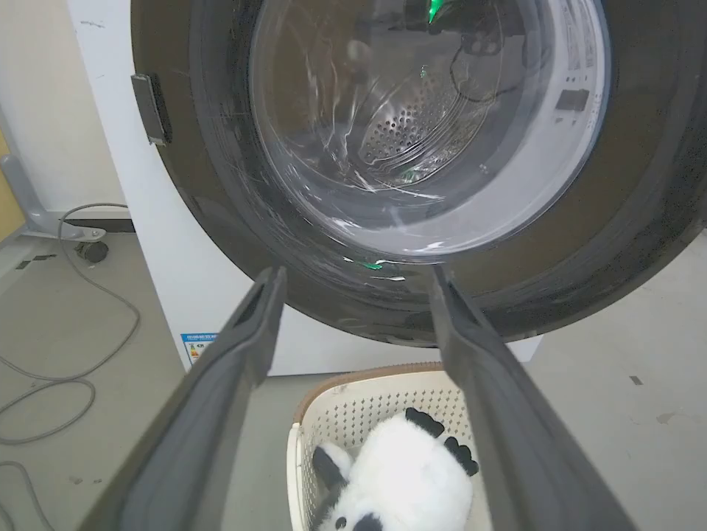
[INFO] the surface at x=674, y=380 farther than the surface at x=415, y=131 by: 9.4 inches
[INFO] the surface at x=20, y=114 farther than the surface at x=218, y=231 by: 17.0 inches
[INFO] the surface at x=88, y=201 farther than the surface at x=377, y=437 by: 20.5 inches
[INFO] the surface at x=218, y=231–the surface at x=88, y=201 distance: 32.3 inches
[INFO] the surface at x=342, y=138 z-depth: 17.1 inches
